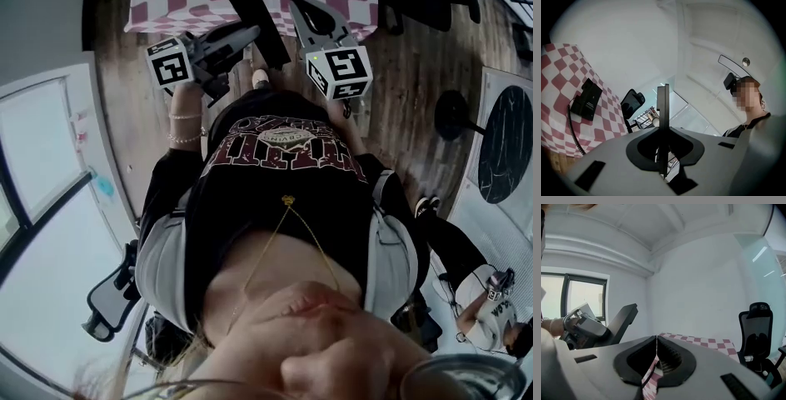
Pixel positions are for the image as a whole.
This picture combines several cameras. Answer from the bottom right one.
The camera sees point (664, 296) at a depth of 1.58 metres.
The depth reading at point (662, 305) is 1.60 metres.
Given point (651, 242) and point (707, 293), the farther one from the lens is point (651, 242).
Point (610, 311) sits 1.09 metres from the camera.
